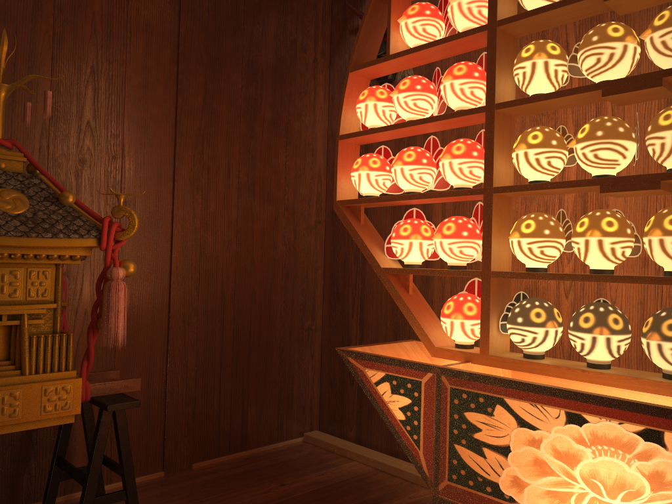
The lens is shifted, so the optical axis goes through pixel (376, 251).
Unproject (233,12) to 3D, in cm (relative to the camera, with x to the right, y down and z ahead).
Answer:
(-63, -106, 256)

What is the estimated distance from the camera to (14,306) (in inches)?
60.8

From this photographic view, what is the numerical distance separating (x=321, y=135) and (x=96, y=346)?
4.71 ft

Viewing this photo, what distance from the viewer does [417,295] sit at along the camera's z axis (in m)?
1.79

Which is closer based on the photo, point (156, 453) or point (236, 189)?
point (156, 453)

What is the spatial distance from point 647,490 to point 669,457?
83mm

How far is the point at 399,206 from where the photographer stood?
8.52 ft

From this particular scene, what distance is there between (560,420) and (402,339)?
1.35 meters

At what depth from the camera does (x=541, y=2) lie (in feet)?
4.83

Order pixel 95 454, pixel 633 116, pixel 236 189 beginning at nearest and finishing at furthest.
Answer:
1. pixel 95 454
2. pixel 633 116
3. pixel 236 189

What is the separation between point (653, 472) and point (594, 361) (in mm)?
295

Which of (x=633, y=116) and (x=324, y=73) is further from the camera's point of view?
(x=324, y=73)

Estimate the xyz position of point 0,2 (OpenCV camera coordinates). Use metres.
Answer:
(-1.25, -0.83, 1.93)

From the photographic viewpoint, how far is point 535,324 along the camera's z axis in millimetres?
1418

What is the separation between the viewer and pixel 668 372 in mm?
1236

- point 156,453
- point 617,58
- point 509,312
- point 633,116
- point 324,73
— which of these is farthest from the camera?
point 324,73

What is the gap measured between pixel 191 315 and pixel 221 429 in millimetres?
528

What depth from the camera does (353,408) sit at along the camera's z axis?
2758 millimetres

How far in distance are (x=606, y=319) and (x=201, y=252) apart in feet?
5.62

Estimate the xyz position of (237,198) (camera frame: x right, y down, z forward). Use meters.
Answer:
(-0.62, -0.24, 2.58)

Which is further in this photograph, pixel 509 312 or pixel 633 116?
pixel 633 116

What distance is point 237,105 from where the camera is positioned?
2580 millimetres

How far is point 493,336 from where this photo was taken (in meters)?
1.53
